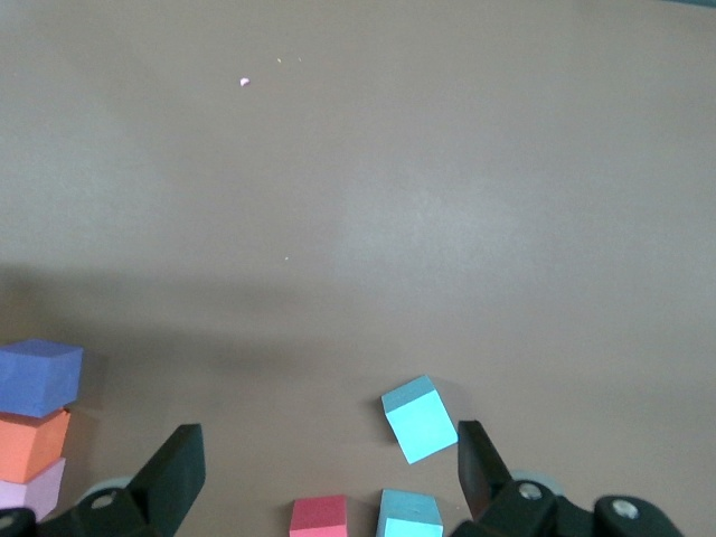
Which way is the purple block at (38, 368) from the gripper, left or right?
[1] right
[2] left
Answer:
[2]
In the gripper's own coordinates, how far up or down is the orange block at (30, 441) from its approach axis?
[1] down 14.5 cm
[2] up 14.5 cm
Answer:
[1]
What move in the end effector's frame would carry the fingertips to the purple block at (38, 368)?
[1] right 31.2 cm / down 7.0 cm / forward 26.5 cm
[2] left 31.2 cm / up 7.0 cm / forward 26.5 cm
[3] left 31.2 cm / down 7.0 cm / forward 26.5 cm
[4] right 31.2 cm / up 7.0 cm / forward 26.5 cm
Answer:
[3]
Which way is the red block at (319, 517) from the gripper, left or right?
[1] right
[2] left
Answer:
[2]
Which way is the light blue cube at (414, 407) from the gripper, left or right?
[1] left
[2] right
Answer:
[2]
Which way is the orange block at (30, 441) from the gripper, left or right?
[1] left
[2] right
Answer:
[1]
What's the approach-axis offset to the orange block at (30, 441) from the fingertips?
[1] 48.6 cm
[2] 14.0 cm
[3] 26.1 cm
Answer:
[3]
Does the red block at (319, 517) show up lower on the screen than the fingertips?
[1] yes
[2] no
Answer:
[1]
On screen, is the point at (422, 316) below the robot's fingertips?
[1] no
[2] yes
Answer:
[1]
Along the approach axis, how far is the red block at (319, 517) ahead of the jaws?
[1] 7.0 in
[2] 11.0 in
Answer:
[2]
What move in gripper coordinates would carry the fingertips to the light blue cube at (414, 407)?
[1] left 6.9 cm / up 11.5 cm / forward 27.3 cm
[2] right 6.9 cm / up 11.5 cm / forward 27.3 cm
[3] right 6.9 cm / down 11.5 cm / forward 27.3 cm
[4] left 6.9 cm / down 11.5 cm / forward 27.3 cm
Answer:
[3]
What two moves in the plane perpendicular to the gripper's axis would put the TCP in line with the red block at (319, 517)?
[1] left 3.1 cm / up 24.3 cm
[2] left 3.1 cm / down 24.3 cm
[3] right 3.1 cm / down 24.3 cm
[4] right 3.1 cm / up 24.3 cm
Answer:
[2]
